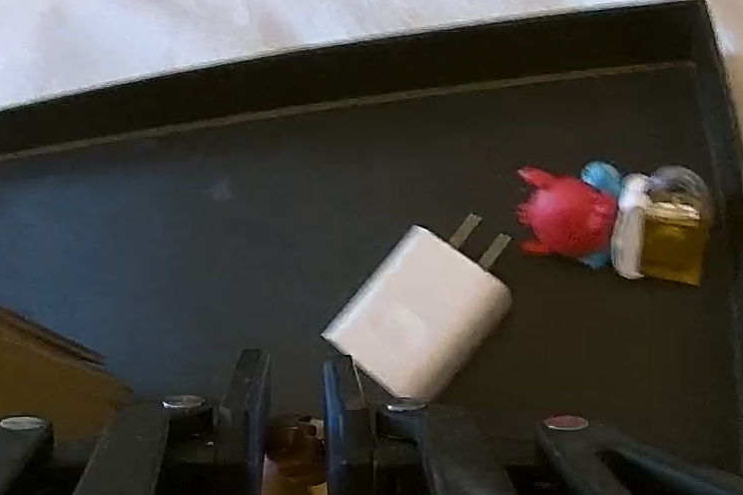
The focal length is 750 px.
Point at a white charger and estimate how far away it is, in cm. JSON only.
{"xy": [419, 316], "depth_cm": 21.9}
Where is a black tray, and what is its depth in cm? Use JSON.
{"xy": [178, 210], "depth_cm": 29.7}
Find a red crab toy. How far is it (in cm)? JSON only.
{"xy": [564, 220], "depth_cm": 21.1}
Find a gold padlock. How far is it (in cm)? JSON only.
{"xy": [669, 230], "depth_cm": 19.6}
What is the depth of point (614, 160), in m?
0.234
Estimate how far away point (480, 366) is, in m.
0.222
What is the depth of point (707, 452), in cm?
18.2
